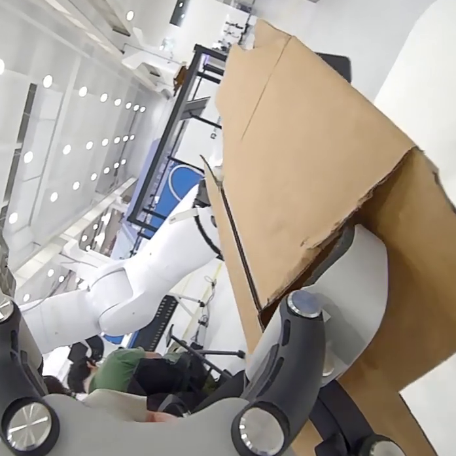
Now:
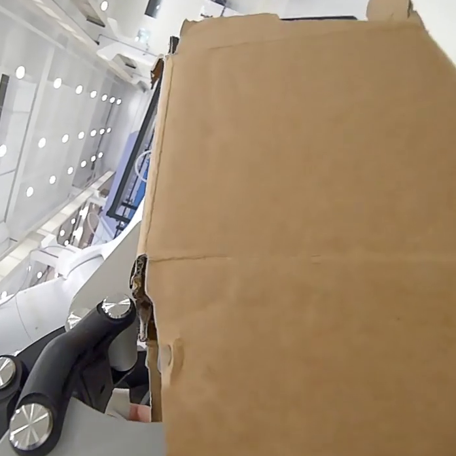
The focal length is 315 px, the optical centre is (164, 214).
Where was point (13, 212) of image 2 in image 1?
[37, 217]
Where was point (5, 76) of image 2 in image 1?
[33, 85]
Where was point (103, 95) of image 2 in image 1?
[127, 103]
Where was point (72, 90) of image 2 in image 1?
[97, 98]
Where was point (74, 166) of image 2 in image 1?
[97, 172]
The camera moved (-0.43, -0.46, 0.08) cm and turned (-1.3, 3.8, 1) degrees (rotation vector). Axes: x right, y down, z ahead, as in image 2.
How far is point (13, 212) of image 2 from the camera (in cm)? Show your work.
In image 1: (37, 217)
Lens distortion: small
Corrected for the turn = (37, 217) rotated by (1.3, -3.8, -1) degrees = (12, 212)
Shift in x = 12 − 13 = -1 px, too small to triangulate
Depth ≈ 522.3 cm
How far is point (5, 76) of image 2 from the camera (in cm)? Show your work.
In image 1: (33, 85)
Lens distortion: small
Corrected for the turn = (33, 85) rotated by (1.3, -3.8, -1) degrees = (4, 75)
Shift in x = 4 − 5 = -1 px, too small to triangulate
Depth ≈ 413.1 cm
